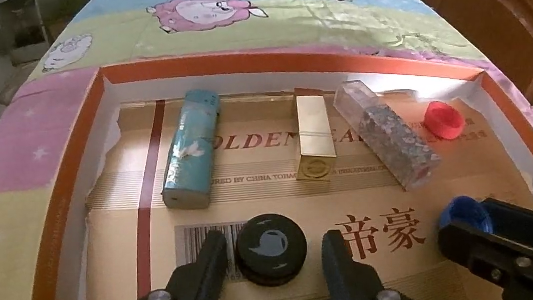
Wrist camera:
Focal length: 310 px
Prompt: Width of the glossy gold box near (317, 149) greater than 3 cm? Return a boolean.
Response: false

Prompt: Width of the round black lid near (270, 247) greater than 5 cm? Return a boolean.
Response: false

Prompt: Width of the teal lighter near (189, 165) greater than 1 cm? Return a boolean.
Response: true

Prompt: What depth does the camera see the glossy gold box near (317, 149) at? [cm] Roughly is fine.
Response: It's 15 cm away.

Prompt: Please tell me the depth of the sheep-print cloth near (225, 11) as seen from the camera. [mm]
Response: It's roughly 307 mm from the lens.

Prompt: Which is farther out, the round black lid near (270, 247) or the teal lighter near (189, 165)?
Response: The teal lighter, I'd say.

